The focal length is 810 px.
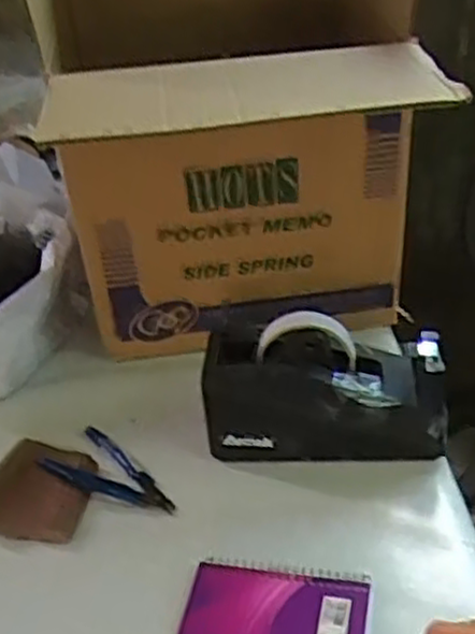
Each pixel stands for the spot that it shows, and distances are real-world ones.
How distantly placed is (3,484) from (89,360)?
192 millimetres

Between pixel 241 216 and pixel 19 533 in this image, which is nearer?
pixel 19 533

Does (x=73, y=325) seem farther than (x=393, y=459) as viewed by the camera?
Yes

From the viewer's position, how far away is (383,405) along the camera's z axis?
655 millimetres

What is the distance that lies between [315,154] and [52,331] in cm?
32.3

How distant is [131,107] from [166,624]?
14.44 inches

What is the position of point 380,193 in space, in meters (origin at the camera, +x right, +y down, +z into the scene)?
(0.135, -0.115, 0.763)

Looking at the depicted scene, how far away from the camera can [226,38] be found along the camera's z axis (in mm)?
983

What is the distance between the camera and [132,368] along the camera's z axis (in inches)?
32.22

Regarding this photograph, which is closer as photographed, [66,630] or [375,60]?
[66,630]

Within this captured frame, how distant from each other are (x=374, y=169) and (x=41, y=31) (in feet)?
0.997

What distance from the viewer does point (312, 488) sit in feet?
2.181

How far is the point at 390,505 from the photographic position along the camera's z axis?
0.651m

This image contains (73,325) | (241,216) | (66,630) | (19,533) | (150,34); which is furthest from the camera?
(150,34)

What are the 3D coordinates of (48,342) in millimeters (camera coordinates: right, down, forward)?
(-189, 26, 829)

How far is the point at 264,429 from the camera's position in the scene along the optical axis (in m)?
0.675

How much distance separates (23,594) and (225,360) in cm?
23.9

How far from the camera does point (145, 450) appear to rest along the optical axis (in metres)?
0.717

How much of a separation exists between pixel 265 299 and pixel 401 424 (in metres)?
0.212

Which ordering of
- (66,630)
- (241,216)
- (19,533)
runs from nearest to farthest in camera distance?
(66,630) → (19,533) → (241,216)

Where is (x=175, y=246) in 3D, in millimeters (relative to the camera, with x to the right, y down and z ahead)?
(-57, -65, 765)

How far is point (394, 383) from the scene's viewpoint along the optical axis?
26.87 inches

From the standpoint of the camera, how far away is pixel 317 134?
2.273ft
